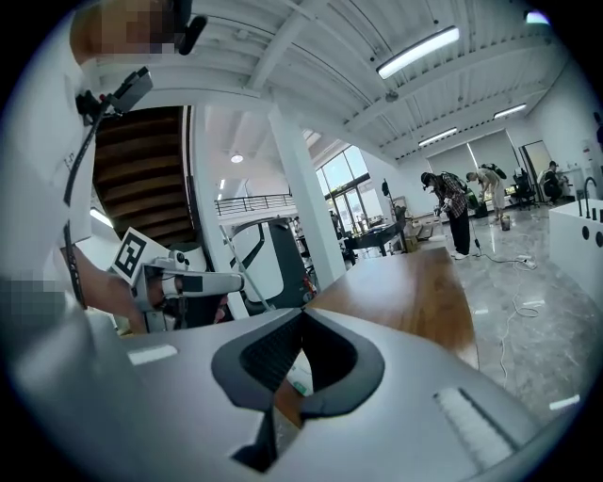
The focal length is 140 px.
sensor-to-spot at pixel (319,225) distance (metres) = 1.28
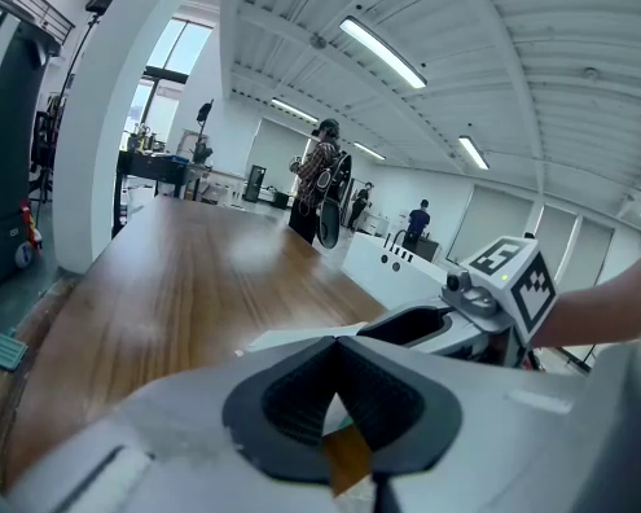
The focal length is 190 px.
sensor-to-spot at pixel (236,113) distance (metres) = 4.20
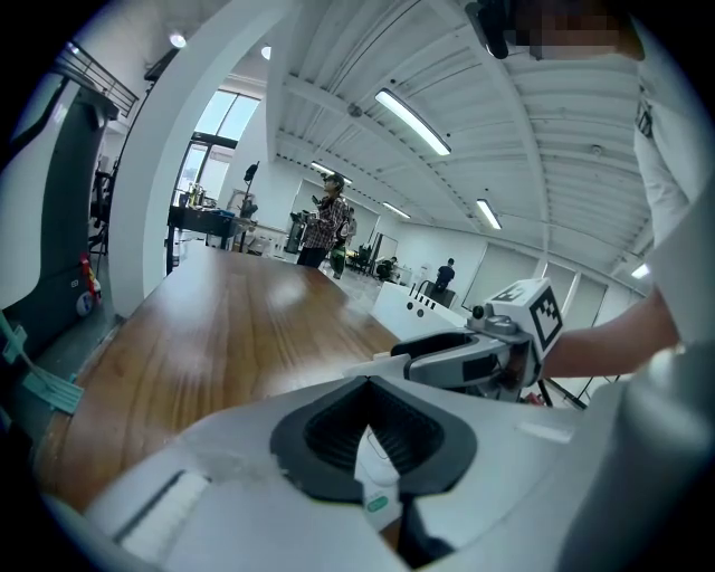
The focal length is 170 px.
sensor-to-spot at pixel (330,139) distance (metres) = 2.77
